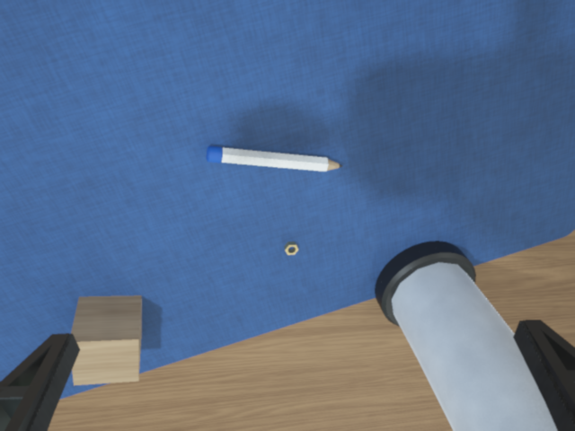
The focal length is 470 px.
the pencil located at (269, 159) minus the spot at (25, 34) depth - 63 mm
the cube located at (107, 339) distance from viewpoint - 332 mm
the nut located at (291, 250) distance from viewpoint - 379 mm
